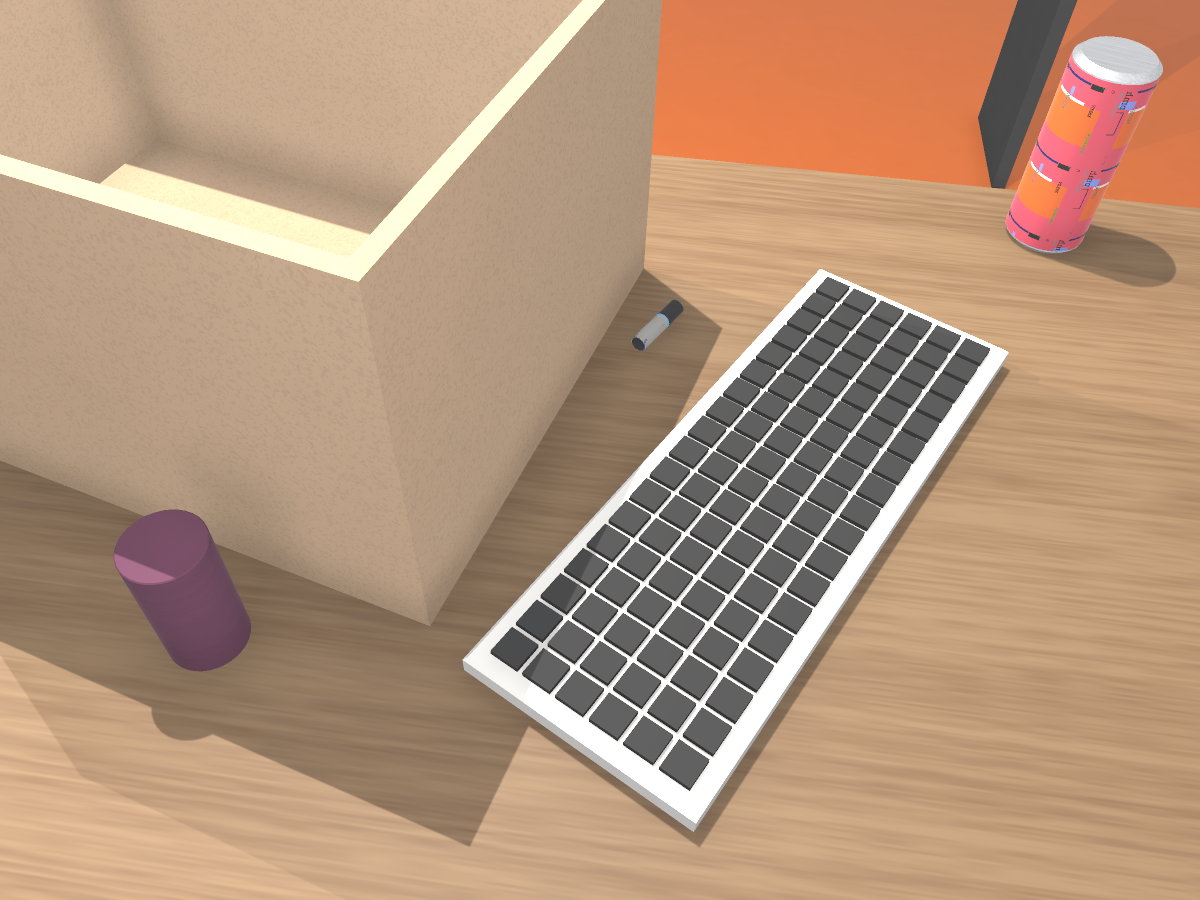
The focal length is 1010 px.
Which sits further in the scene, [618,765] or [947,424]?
[947,424]

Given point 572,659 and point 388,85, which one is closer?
point 572,659

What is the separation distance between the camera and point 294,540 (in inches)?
19.29

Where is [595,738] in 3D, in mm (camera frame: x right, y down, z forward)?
(-2, 128, 449)

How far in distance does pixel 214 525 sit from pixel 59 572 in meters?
0.084

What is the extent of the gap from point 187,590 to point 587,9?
31.2cm

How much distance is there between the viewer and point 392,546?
1.494ft

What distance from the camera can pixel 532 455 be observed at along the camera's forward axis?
573mm

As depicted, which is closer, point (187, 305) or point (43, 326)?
point (187, 305)

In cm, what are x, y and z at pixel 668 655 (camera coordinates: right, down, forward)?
(3.2, 9.6, 47.3)

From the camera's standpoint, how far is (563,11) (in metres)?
0.559

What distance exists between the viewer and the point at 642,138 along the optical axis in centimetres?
58.6

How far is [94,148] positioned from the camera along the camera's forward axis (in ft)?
2.334

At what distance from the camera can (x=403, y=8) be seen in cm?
59.8

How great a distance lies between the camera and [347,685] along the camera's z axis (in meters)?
0.478

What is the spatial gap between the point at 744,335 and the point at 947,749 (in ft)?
0.929

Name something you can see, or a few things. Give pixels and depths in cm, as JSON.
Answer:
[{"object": "battery", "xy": [657, 325], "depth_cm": 63.1}, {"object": "cylinder", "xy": [183, 588], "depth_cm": 43.2}]

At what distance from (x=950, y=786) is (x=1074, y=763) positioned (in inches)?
2.38
